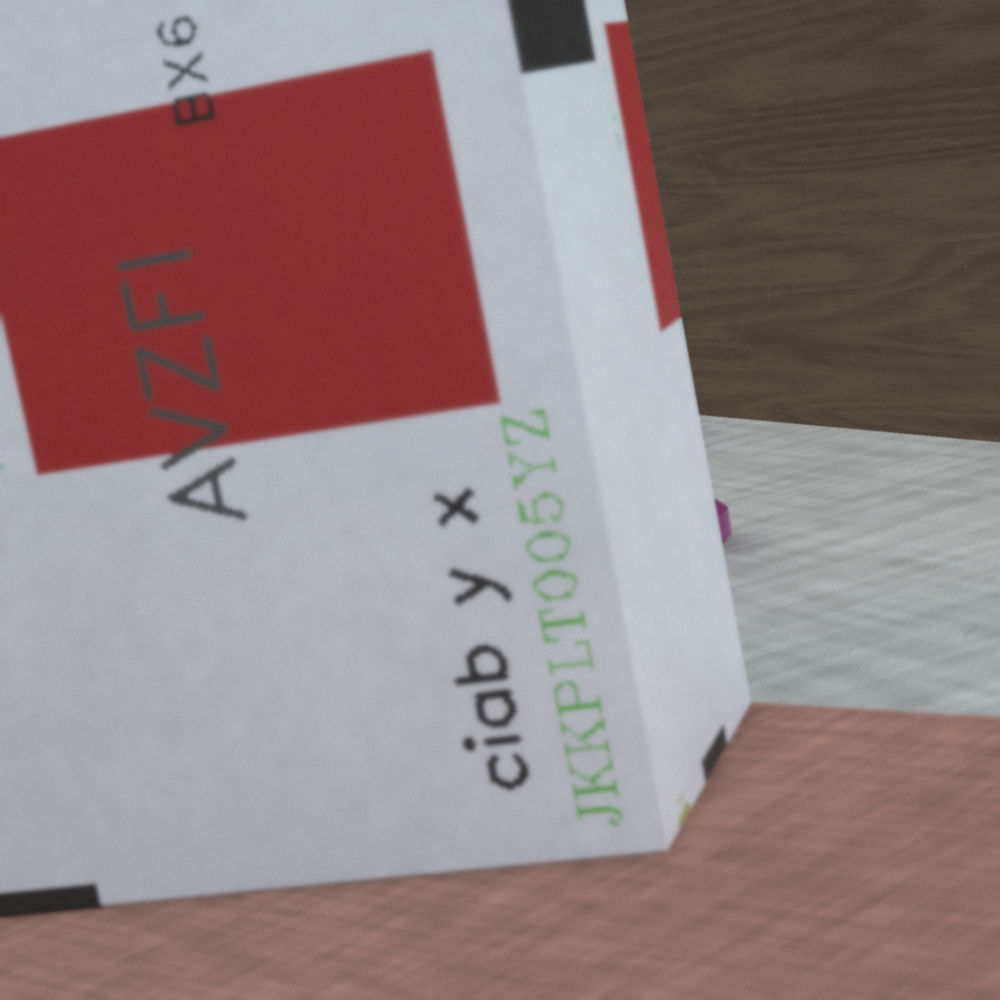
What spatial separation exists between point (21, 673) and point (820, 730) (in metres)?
0.11

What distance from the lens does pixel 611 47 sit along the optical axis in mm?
330

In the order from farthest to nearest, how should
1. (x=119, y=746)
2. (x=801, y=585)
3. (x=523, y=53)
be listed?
(x=801, y=585) → (x=119, y=746) → (x=523, y=53)

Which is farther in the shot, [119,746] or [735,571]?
[735,571]

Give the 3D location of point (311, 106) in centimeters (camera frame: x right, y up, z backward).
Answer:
(-2.3, 4.7, -29.1)

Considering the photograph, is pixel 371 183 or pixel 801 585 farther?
pixel 801 585

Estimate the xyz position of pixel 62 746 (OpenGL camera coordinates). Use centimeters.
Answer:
(-5.8, -3.2, -31.8)

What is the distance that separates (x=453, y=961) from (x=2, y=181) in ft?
0.37

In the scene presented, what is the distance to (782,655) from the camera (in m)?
0.39

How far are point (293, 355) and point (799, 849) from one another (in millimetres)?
86

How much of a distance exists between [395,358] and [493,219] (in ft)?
0.07

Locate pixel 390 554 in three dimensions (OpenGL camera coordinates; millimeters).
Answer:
(-14, -7, -301)

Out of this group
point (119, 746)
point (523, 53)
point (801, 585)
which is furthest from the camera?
point (801, 585)

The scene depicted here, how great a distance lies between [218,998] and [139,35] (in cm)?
11.6

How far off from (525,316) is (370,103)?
31mm

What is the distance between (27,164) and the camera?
11.90 inches

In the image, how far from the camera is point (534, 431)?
29.2 cm

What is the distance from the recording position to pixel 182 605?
0.31m

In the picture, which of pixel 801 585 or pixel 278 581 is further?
pixel 801 585

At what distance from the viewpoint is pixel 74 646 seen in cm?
31.5

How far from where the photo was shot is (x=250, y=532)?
0.30 meters

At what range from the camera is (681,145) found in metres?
0.89

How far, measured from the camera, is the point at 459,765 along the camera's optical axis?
11.97 inches
